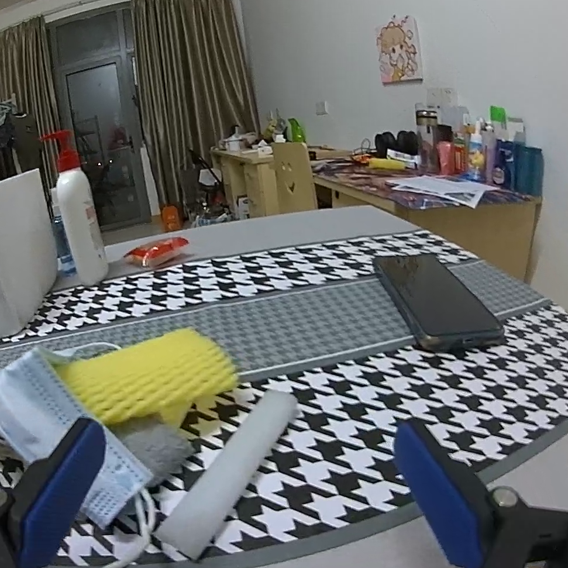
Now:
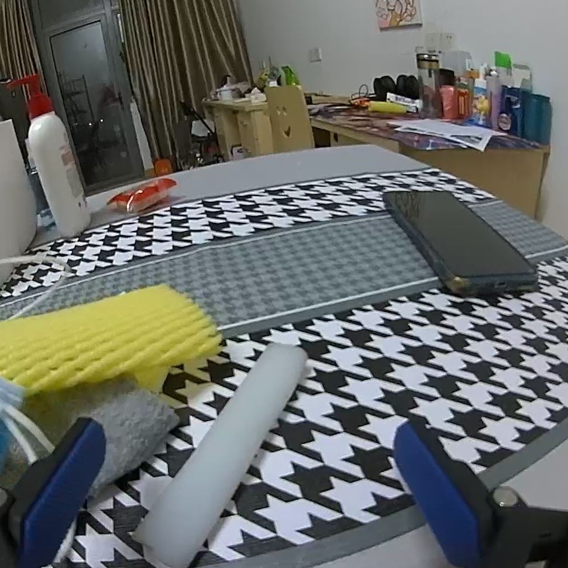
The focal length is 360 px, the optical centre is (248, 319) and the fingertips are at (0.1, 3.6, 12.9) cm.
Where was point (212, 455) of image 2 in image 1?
[219, 475]
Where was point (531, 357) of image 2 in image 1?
[489, 401]
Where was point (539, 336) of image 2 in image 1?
[499, 383]
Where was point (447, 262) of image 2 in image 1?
[422, 322]
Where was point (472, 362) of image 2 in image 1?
[434, 407]
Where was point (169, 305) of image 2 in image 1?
[195, 347]
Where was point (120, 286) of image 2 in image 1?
[140, 335]
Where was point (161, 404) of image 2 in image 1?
[181, 436]
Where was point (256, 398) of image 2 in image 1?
[255, 432]
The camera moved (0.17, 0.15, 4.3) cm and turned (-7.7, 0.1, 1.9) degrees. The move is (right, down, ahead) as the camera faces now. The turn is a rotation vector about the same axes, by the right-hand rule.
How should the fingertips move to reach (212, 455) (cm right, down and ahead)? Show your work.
Same point in image 1: (219, 475)
Lens distortion: too large to triangulate
Depth ≈ 12.6 cm
Right of the camera ≈ -1.4 cm
Down from the camera ≈ 5.0 cm
From the fingertips = (right, down, depth) − fingertips = (-1.4, 5.0, 12.6) − (0.1, 3.6, 12.9) = (-1.5, 1.4, -0.3) cm
Would the fingertips close on that exact spot? maybe
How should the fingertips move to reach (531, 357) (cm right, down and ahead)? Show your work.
Same point in image 1: (489, 401)
Lens distortion: too large to triangulate
Depth ≈ 14.8 cm
Right of the camera ≈ 15.2 cm
Down from the camera ≈ 2.0 cm
From the fingertips = (right, down, depth) − fingertips = (15.2, 2.0, 14.8) − (0.1, 3.6, 12.9) = (15.1, -1.6, 1.9) cm
Would the fingertips close on that exact spot? no
